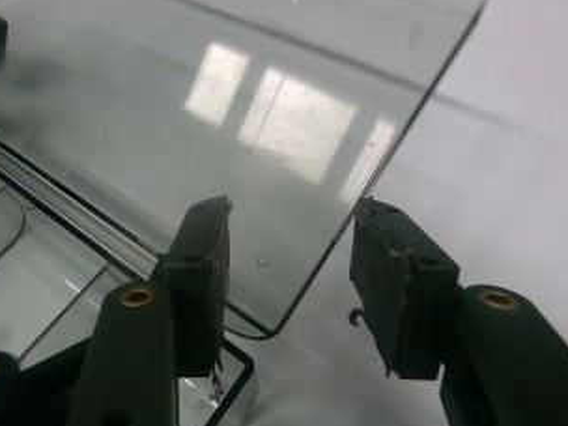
So how far away from us is the point at (417, 271) in this picture? Tell me briefly.
Answer:
7.1 cm, roughly.
Checking: how far is the point at (213, 243) from my camera right now? Tell me briefly.
Answer:
Around 7.9 cm.
Is the point at (340, 43) more than 30 cm from where the picture was taken?
Answer:
No.
